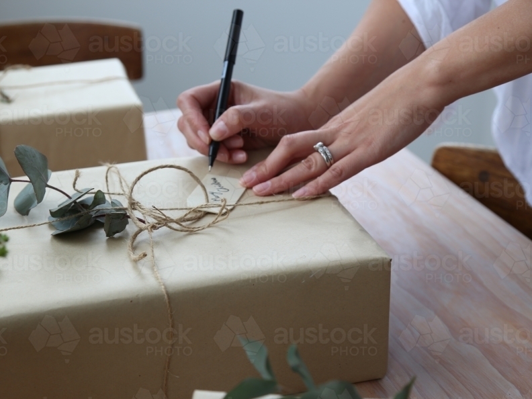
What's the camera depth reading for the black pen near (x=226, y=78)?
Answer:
Close to 89.4 centimetres.
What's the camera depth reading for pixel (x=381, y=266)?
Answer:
Close to 67.7 centimetres.
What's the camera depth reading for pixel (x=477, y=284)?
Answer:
Close to 78.5 centimetres.
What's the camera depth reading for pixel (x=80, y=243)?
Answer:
Close to 70.7 centimetres.
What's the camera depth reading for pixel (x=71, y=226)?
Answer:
Close to 71.1 centimetres.
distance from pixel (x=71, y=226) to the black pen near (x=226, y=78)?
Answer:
I get 25.5 centimetres.
